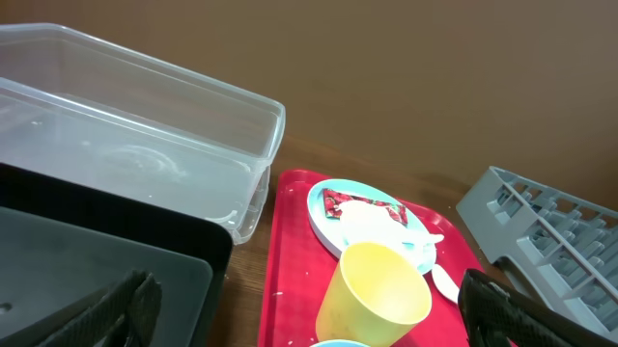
1. Which half of the picture would contain the part of the black tray seen at (35,194), right or left, after a flip that keeps the top and bottom edges where they are? Format: JSON
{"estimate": "right"}
2. Ignoring the half of the frame that the part of the black tray seen at (35,194) is in, which half remains to look at, left or right? Format: JSON
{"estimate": "right"}
